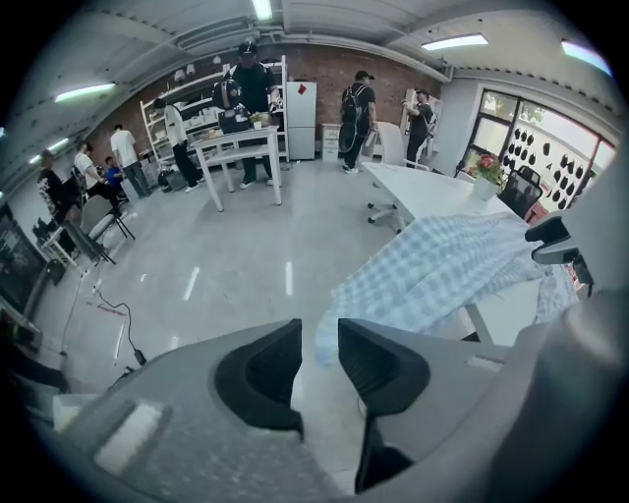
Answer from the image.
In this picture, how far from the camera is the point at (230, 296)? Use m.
Around 0.868 m.
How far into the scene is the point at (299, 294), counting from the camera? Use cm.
90.0 cm from the camera.
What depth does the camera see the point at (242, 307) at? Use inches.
I'd say 32.4 in.
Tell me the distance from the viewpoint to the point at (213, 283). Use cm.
Its depth is about 92.0 cm.
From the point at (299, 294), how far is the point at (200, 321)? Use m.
It's about 0.663 m.
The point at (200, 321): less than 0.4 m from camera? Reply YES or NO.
NO
